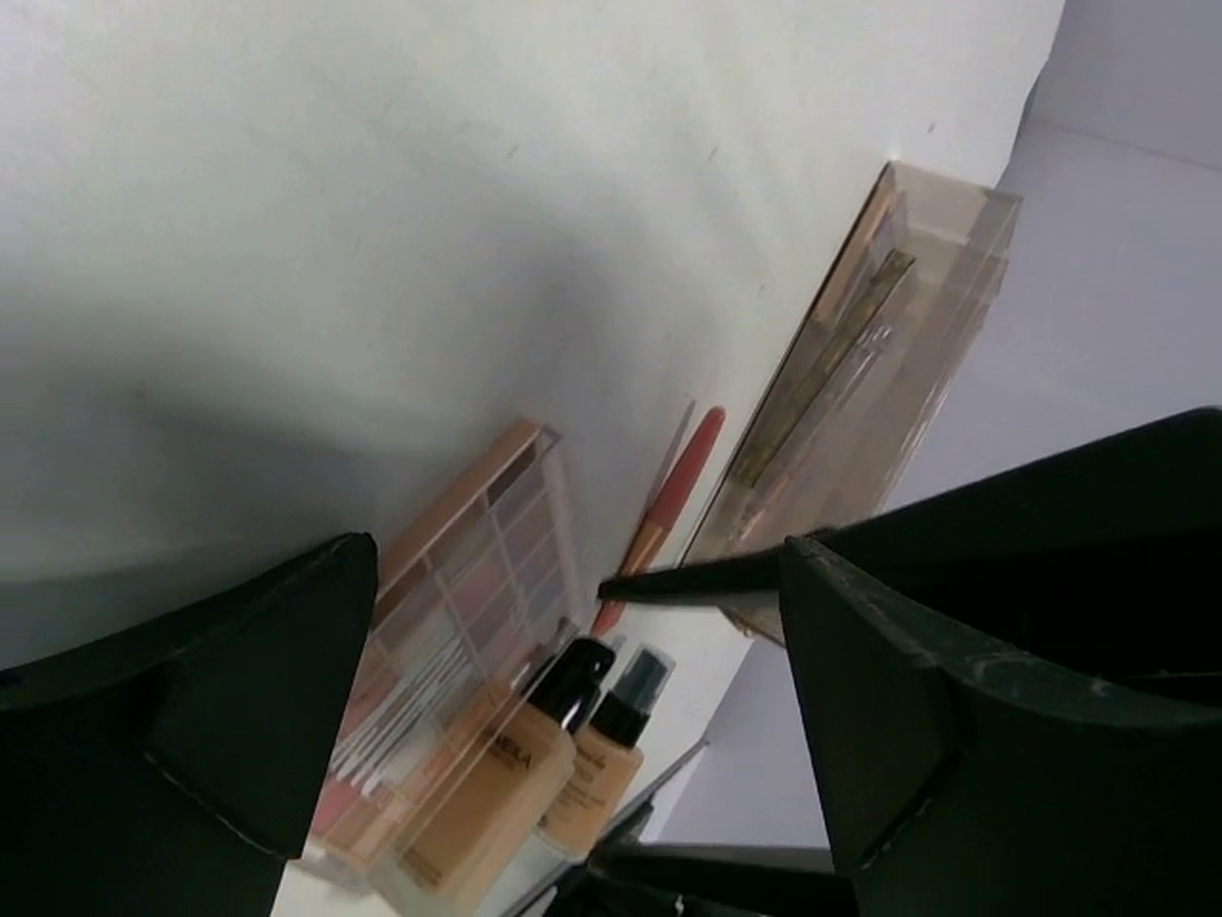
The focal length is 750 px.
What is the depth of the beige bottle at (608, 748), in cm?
31.7
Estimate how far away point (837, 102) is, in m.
0.257
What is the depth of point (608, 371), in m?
0.210
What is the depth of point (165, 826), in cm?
8.1
